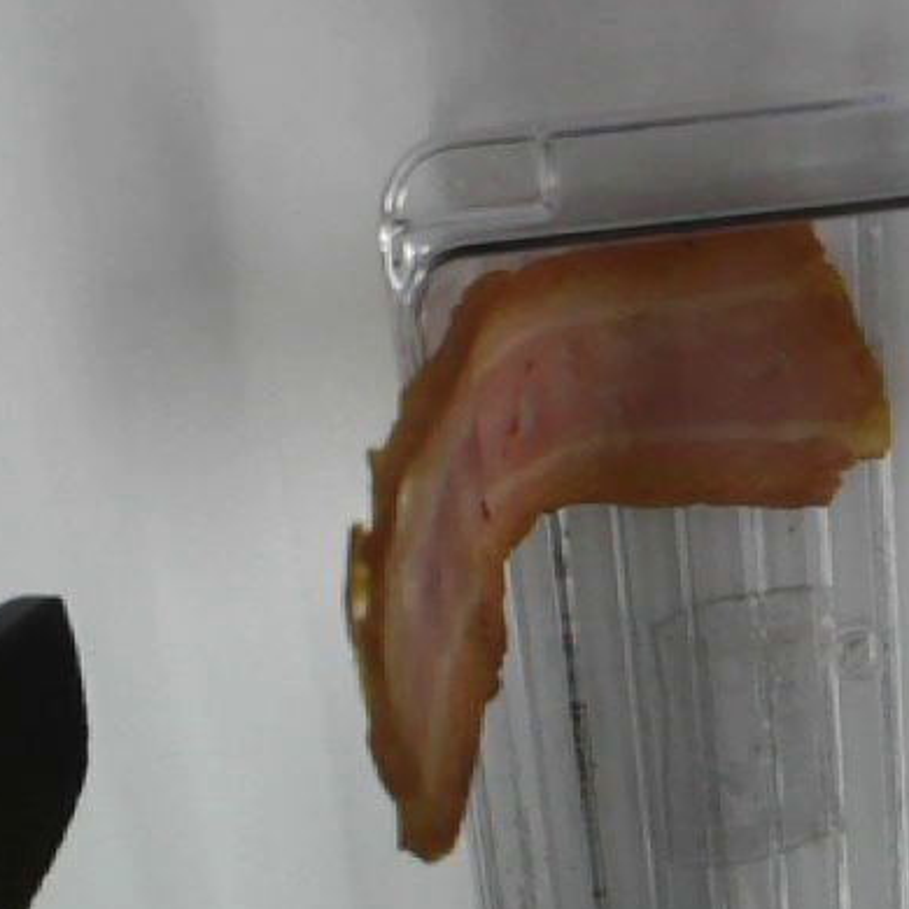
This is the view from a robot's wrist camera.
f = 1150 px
(1) fingertips to the bacon, full move in tool frame pls
A rough figure will do.
Solution: 25 mm right; 7 mm up; 70 mm forward
